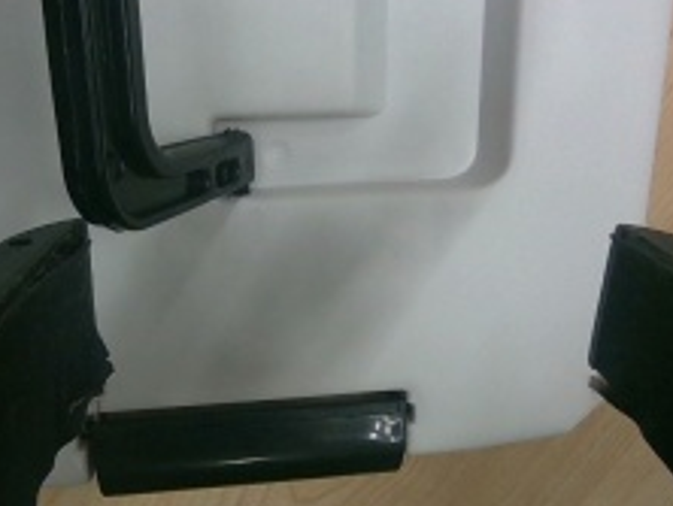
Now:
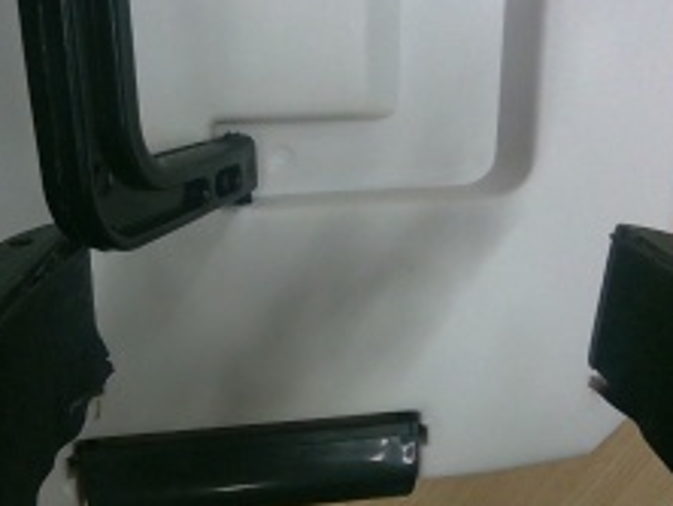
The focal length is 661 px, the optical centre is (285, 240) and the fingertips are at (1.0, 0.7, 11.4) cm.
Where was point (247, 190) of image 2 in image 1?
[245, 181]
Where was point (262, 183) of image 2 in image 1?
[258, 175]
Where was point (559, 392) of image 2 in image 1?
[538, 373]
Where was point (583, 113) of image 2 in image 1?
[558, 112]
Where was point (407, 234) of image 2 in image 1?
[396, 224]
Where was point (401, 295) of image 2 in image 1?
[389, 281]
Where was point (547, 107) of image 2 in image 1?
[524, 106]
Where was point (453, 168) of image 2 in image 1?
[436, 162]
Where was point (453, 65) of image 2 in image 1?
[435, 67]
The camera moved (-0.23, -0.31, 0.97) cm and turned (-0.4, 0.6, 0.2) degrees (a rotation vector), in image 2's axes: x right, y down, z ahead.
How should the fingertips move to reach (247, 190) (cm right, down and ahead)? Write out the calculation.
In image 1: (245, 181)
Lens distortion: small, but the point shifts too little to triangulate reliably
Depth ≈ 11.4 cm
Right of the camera = (x - centre x) × depth / focal length = (247 - 285) × 11.4 / 661 = -0.7 cm
Down from the camera = (y - centre y) × depth / focal length = (190 - 240) × 11.4 / 661 = -0.9 cm
Offset = (right, down, depth) - fingertips = (-0.7, -0.9, 11.4) - (1.0, 0.7, 11.4) = (-1.7, -1.6, 0.0) cm
Would the fingertips close on that exact spot? maybe
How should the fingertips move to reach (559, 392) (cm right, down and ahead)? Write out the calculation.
In image 1: (538, 373)
Lens distortion: small
Without the rotation = (538, 373) rotated by (0.4, -0.6, -0.2) degrees = (530, 367)
Disparity in x = 530 - 559 = -29 px
Pixels from centre = 530 - 285 = 245 px
Depth = (focal length × move right - pixels from centre × move ahead) / disparity = (661 × (-0.23) - 245 × 0.97) / (-29) = (-152.03 - 237.65) / (-29) = -389.68 / (-29) = 13.4 cm
Right of the camera = (x - centre x) × depth / focal length = (559 - 285) × 13.4 / 661 = 5.6 cm
Down from the camera = (y - centre y) × depth / focal length = (392 - 240) × 13.4 / 661 = 3.1 cm
Offset = (right, down, depth) - fingertips = (5.6, 3.1, 13.4) - (1.0, 0.7, 11.4) = (4.6, 2.4, 2.0) cm
Would the fingertips close on that exact spot? no
